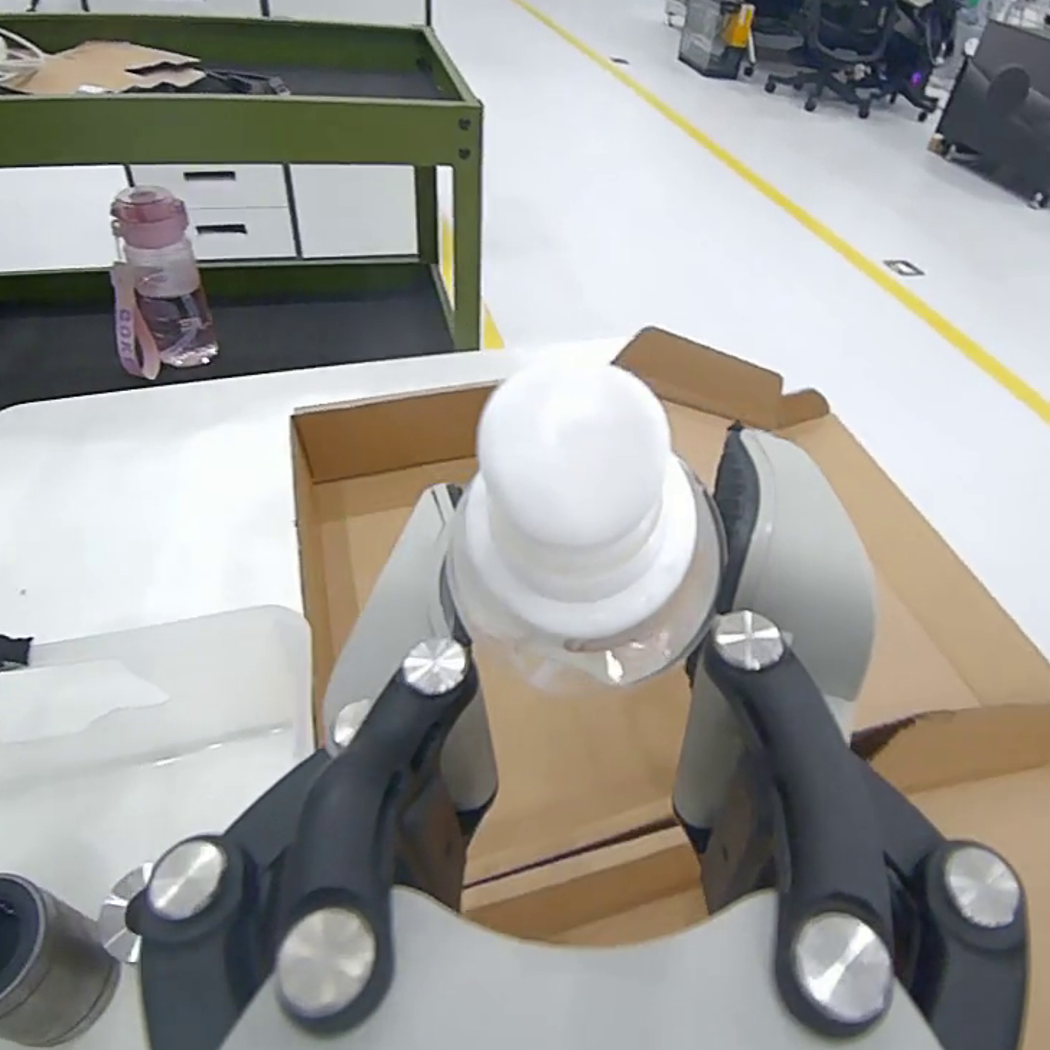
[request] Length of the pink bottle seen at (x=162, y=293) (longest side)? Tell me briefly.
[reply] Looks like 22.5 cm.
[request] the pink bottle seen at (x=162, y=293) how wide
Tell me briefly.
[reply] Something like 9.9 cm.
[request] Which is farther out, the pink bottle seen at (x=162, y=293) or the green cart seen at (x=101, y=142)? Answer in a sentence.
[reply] The pink bottle is further away.
